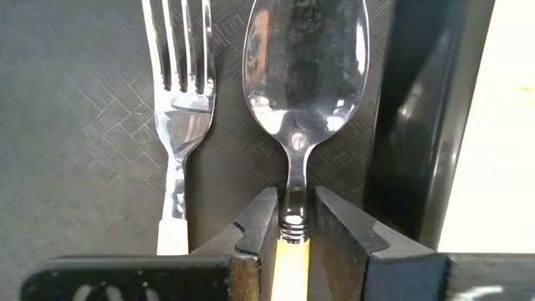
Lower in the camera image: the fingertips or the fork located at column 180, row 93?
the fingertips
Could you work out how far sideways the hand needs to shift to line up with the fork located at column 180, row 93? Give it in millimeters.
left by 46
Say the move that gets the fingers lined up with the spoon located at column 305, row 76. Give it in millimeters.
right by 0 and up by 48
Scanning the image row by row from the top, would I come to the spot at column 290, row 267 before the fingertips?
no
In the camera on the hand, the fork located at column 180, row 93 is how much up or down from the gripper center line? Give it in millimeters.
up by 40
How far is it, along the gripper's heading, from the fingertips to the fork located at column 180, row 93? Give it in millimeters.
9
